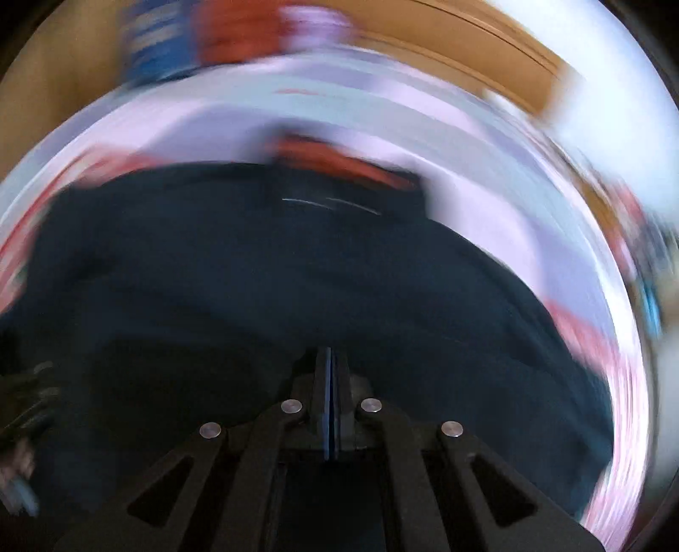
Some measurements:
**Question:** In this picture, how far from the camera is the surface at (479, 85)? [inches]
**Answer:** 35.6 inches

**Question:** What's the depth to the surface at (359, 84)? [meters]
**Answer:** 0.592 meters

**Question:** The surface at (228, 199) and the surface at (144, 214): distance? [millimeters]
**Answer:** 90 millimeters

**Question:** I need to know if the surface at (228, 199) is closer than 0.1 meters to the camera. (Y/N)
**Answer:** N

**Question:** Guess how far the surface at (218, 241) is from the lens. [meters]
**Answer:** 0.188 meters

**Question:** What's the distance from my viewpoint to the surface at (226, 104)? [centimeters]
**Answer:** 40.8 centimeters

